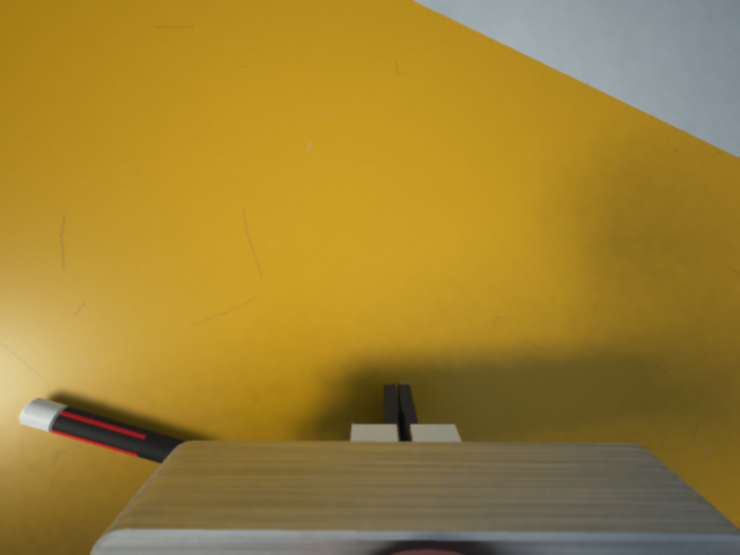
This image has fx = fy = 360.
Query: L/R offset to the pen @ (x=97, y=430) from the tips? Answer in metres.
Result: left: 0.104m
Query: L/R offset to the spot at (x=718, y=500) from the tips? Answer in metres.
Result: right: 0.167m
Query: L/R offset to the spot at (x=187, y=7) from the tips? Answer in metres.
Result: left: 0.085m
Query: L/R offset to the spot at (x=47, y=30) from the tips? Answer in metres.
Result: left: 0.132m
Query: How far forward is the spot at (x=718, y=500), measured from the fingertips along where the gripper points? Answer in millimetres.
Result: 26mm
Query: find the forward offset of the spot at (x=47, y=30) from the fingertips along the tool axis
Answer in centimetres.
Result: 1.3cm
